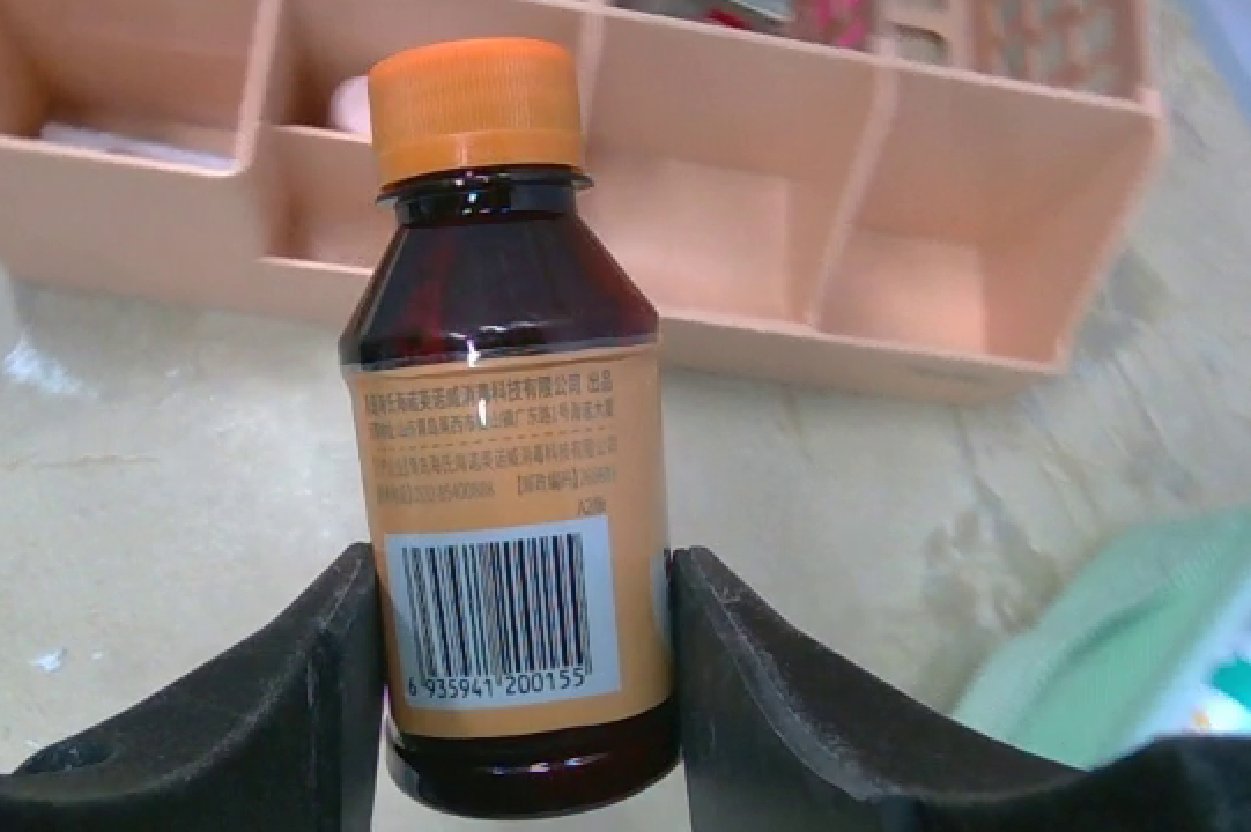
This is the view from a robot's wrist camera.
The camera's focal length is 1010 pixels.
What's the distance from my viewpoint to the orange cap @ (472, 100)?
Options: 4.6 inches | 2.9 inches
4.6 inches
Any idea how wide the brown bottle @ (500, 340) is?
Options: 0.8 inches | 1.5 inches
1.5 inches
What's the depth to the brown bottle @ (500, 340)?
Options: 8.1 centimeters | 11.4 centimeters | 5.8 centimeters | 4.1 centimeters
11.4 centimeters
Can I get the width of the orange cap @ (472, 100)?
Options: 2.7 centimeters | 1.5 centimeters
1.5 centimeters
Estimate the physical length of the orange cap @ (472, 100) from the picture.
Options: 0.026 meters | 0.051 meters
0.026 meters
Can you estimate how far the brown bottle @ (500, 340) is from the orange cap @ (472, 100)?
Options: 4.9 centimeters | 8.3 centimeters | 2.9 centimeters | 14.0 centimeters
2.9 centimeters
